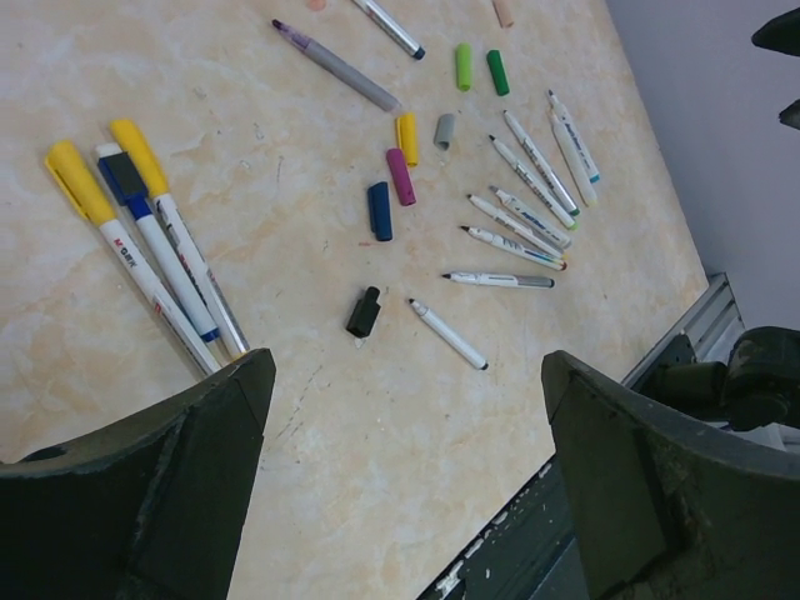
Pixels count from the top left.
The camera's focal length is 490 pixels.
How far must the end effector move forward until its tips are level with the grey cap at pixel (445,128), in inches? 11.2 in
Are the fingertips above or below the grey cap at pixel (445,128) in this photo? below
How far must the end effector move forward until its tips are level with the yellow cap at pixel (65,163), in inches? 4.4 in
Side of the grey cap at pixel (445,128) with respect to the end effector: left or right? right
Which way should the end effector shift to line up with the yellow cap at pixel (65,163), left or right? left
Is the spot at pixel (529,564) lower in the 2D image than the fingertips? yes
